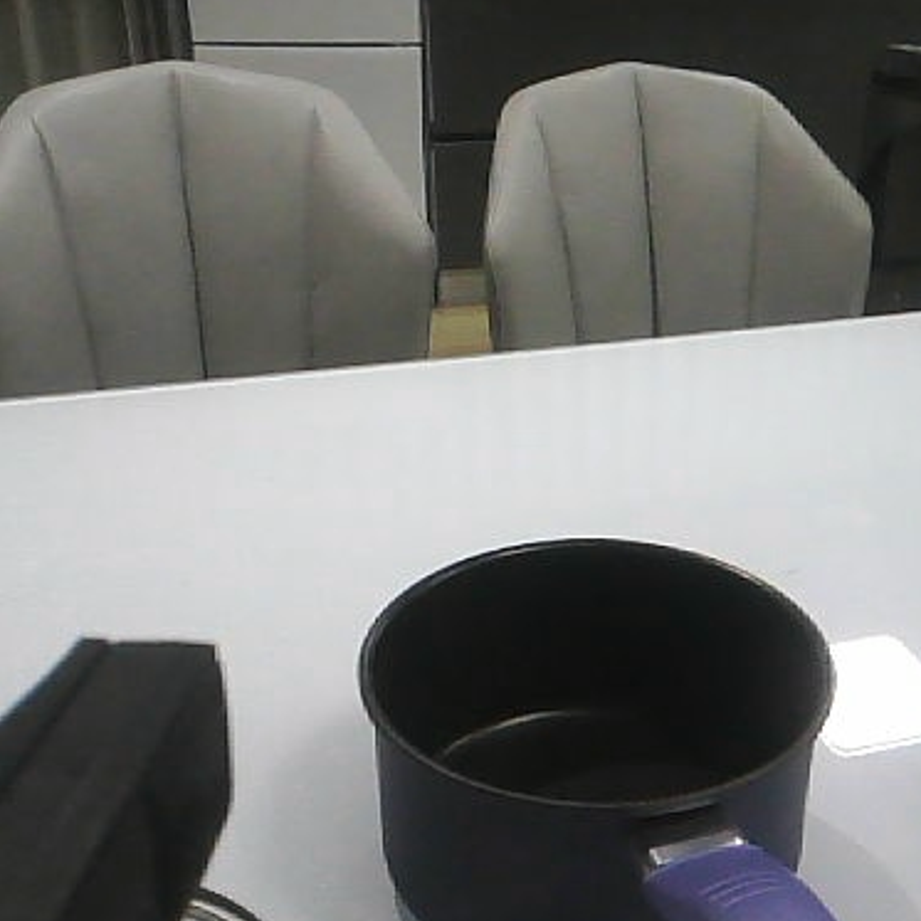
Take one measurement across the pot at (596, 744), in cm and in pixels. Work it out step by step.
Real size ≈ 13.9 cm
Edges: (416, 917), (803, 800)
Size in the image = √((803 − 416)² + (917 − 800)²) = 404 px
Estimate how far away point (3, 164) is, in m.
1.209
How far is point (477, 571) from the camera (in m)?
0.494
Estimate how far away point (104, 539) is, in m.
0.688
